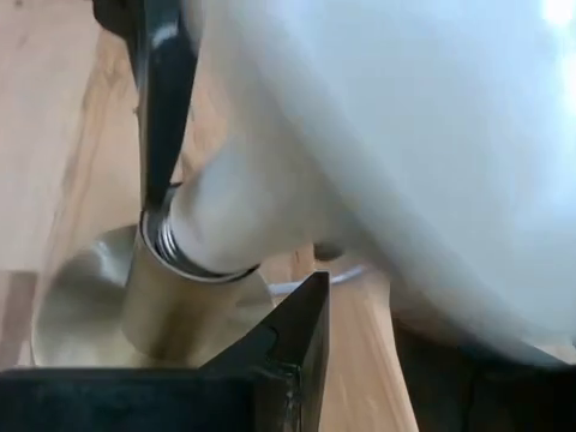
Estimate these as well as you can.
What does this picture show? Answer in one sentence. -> It shows a close-up of a white light bulb at the opening of a metallic lamp socket on a wooden surface, with black gripper parts around it.
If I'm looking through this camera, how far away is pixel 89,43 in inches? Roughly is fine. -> 11 inches or so.
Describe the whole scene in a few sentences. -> A large white light bulb fills much of the upper right, with its threaded end tilted in the opening of a metallic, cylindrical lamp socket on a round base. The lamp stands on a light wooden surface, with a pale cord behind it. Black gripper parts show at the edges of the view.
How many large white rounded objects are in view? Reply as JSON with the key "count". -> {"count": 1}
